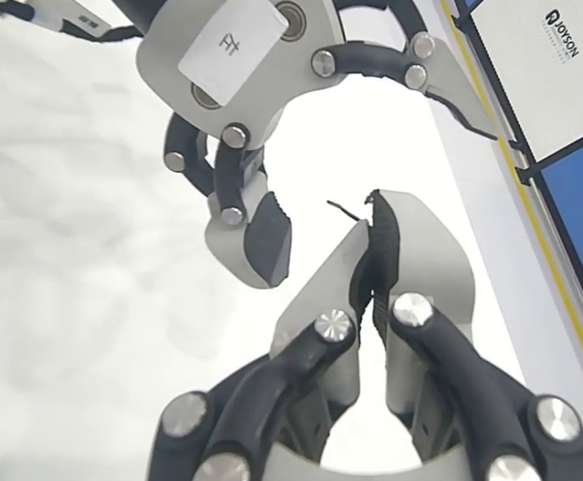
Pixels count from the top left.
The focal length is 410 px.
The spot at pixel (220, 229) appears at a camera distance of 17 cm.
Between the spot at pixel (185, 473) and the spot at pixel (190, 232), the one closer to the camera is the spot at pixel (185, 473).
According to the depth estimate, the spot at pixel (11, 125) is 30 cm from the camera.
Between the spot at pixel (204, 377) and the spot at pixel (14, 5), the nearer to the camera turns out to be the spot at pixel (14, 5).
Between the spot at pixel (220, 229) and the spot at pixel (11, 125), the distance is 21 cm.
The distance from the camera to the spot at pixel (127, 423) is 26 cm.
